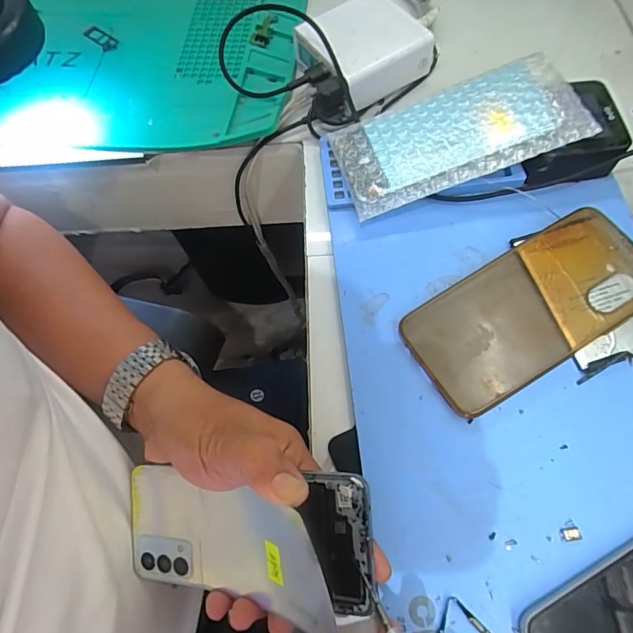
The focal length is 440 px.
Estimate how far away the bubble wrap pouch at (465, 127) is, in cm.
32.2
